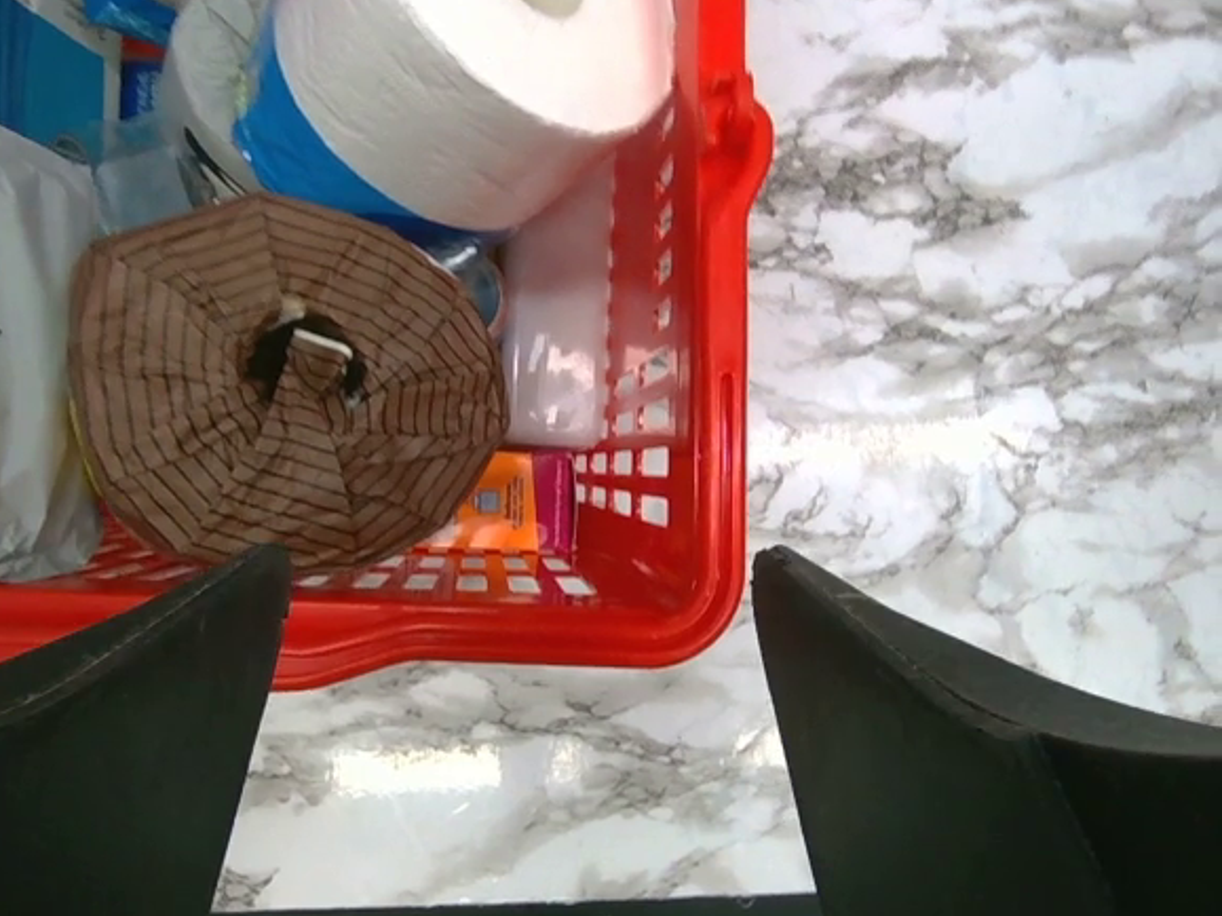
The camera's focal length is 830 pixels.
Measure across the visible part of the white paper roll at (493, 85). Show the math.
True size ≈ 12.8 cm
Edges: (258, 85), (670, 85)
Apparent size = 670 − 258 = 412 px
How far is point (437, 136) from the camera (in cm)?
23.1
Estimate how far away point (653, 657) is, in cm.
21.0
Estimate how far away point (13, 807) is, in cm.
7.5
